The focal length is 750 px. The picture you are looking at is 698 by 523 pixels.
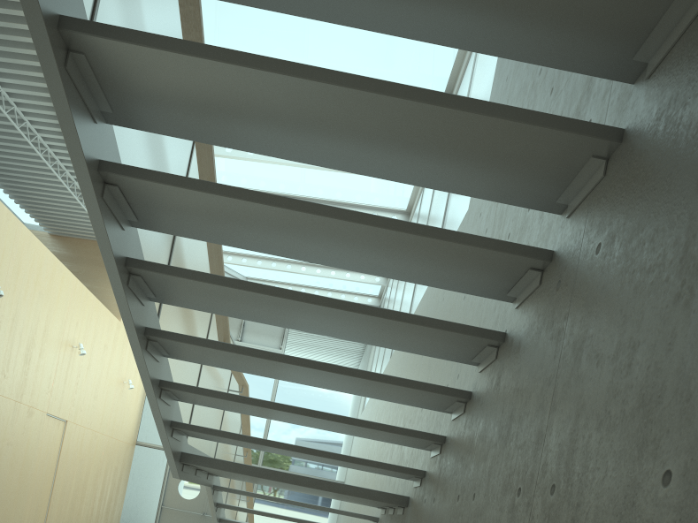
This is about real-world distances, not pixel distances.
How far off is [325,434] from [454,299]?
1214cm

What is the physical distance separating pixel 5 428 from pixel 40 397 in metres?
1.08

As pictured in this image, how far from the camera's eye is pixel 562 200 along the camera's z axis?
254 centimetres

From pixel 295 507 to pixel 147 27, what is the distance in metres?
14.1

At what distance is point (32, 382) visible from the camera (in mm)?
10136

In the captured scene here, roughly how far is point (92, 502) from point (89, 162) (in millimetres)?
12453

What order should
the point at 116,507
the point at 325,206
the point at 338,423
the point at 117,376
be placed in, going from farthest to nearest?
the point at 116,507 → the point at 117,376 → the point at 338,423 → the point at 325,206

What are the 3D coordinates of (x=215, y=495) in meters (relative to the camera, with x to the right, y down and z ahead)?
(-1.22, 2.07, 6.59)

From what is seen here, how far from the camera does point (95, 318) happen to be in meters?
12.5

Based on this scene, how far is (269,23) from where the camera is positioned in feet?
27.5

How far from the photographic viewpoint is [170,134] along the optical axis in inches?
105

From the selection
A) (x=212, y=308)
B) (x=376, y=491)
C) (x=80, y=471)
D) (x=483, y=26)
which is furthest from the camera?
(x=80, y=471)

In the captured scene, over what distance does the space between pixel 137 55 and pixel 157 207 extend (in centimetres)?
67

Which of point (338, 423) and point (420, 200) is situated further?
point (420, 200)

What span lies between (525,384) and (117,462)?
544 inches

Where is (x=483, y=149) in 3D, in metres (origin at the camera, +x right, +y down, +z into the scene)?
(0.38, -0.30, 2.36)

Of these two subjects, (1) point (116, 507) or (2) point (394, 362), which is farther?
(1) point (116, 507)

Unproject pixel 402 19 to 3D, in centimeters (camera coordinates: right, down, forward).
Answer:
(13, -58, 218)

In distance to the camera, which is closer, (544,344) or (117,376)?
(544,344)

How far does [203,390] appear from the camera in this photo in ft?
12.6

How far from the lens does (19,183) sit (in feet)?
39.5

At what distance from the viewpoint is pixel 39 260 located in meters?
10.1

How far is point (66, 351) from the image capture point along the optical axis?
37.2 feet
